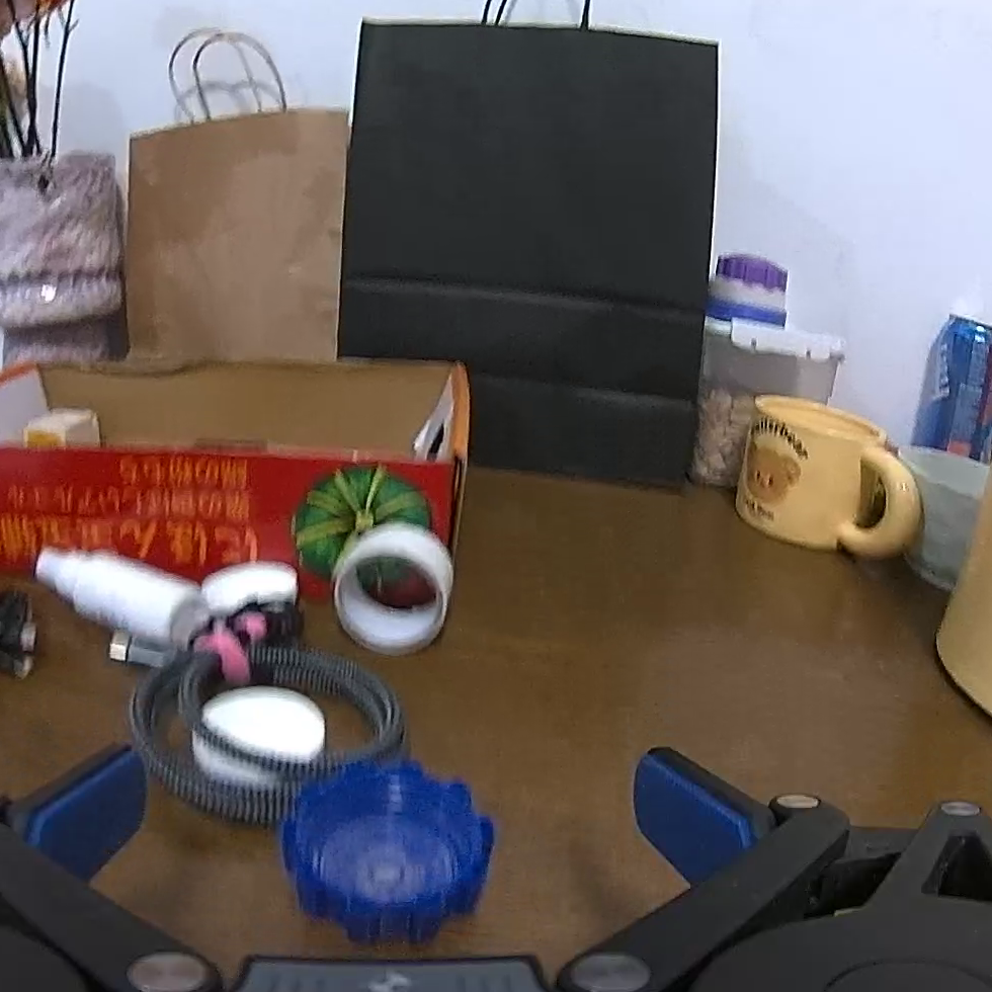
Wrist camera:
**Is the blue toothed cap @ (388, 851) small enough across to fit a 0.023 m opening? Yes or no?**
no

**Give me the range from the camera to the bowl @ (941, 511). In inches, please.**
Looks like 14.0 in.

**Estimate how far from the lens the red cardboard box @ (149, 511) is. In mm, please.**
322 mm.

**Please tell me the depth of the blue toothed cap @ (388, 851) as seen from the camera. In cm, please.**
The camera is 18.1 cm from the blue toothed cap @ (388, 851).

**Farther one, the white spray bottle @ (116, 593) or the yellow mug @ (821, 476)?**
That's the yellow mug.

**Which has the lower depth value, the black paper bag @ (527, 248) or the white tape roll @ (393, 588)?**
Closer: the white tape roll

